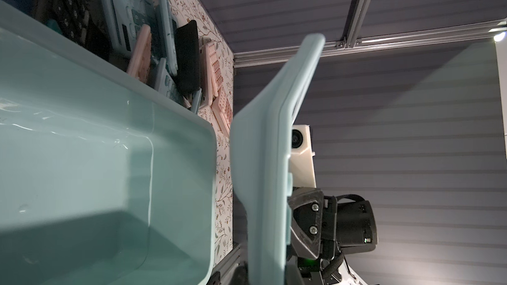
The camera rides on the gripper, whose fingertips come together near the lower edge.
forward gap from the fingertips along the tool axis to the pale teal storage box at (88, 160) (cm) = 17.9
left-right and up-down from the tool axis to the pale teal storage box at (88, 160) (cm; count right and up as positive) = [-22.4, -3.9]
